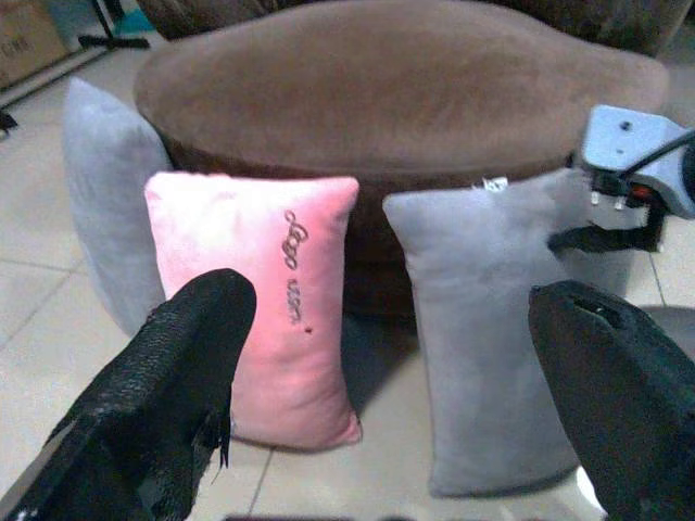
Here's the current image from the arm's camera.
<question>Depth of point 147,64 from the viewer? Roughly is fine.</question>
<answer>About 695 mm.</answer>
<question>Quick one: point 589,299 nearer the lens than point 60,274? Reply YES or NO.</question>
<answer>YES</answer>
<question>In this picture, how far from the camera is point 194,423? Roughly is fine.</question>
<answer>About 69 mm.</answer>
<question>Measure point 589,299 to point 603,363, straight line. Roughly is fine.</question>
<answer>Just about 14 mm.</answer>
